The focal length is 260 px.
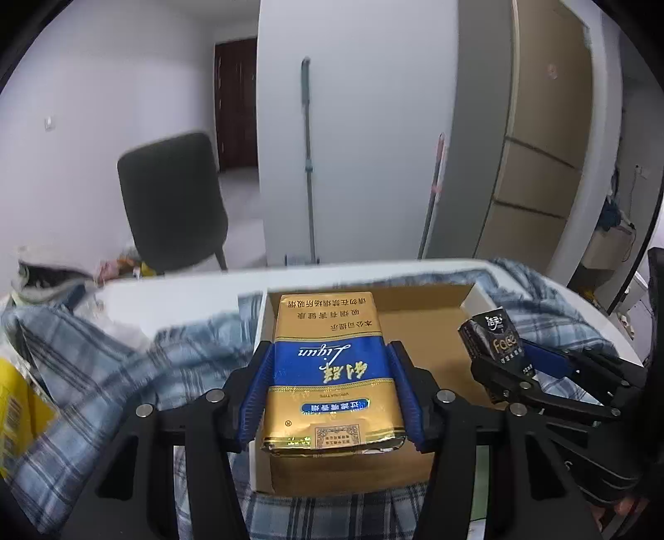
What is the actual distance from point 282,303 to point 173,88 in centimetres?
309.4

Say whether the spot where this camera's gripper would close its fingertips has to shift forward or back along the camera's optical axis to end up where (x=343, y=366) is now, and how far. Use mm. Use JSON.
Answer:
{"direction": "back", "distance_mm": 27}

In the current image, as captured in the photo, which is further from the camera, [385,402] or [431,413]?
[385,402]

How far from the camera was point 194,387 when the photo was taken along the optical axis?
0.17 metres

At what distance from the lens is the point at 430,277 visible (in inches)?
13.66

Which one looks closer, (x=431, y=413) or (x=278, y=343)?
(x=431, y=413)

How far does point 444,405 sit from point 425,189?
1367 millimetres

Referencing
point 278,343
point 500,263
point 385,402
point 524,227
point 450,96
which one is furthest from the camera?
point 450,96

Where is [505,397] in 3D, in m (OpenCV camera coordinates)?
(0.099, 0.067, 0.109)

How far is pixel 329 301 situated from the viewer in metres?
0.14

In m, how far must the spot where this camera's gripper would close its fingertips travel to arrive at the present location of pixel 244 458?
0.13

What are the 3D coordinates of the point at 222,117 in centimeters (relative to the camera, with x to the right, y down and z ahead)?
(-162.2, -242.0, 297.2)

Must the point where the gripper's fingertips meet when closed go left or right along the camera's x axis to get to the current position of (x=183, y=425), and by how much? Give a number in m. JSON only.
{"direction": "left", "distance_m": 0.047}

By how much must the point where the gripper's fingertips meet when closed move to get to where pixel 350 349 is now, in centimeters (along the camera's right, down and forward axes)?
(0.9, -0.4, -2.0)

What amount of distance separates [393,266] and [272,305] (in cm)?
19.9

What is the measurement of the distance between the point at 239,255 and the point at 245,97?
106.40 inches

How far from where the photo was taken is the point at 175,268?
90.8cm

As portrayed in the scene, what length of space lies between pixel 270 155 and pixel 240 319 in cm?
107.2

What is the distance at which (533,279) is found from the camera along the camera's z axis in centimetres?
33.8

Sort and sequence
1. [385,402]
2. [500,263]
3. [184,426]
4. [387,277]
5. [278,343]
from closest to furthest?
[184,426] < [385,402] < [278,343] < [387,277] < [500,263]

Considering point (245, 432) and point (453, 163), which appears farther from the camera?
point (453, 163)

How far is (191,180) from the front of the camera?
2.382ft

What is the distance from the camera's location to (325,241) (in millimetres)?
1415

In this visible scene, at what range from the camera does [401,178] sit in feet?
3.95

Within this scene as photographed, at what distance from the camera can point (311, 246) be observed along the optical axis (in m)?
1.42

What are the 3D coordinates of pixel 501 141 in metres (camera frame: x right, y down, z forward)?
(0.608, -0.499, 0.661)

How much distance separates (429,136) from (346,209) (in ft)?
1.94
